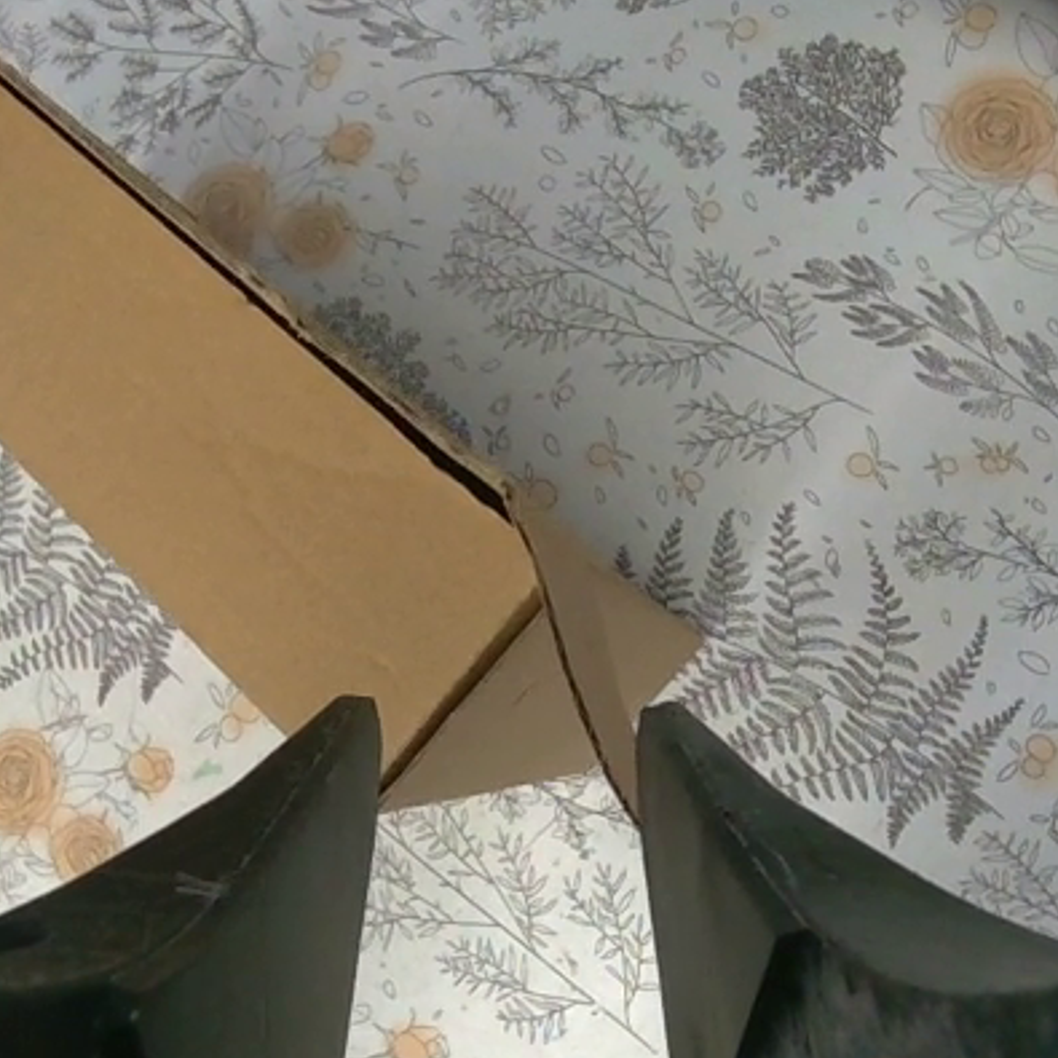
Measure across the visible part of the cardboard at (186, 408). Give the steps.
Real size ≈ 6.3 cm
Edge pixels: (88, 528), (279, 297)
Size in the image = √((279 − 88)² + (528 − 297)²) = 300 px
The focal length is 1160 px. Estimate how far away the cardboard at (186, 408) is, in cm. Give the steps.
Depth = focal length × real size / size in the image = 1160 × 6.3 / 300 = 24.4 cm
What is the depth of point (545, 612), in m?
0.21
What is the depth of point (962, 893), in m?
0.36
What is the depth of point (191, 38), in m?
0.48
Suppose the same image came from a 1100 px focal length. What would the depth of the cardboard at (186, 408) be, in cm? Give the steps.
Depth = focal length × real size / size in the image = 1100 × 6.3 / 300 = 23.1 cm
